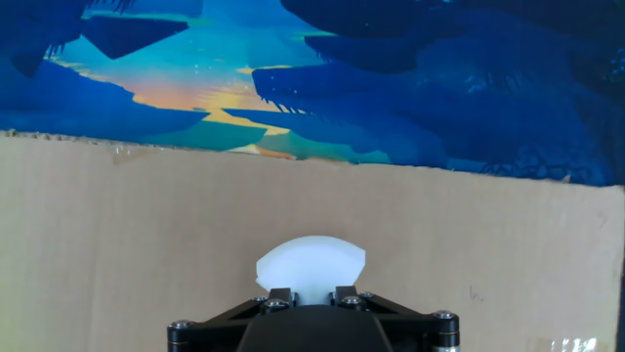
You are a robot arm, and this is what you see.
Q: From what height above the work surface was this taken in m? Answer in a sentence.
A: The camera is 0.293 metres above the work surface.
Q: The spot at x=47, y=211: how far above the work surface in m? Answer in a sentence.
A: Relative to the work surface, the height of the spot at x=47, y=211 is 0.000 metres.
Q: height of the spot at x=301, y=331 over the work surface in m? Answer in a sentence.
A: Relative to the work surface, the height of the spot at x=301, y=331 is 0.178 metres.
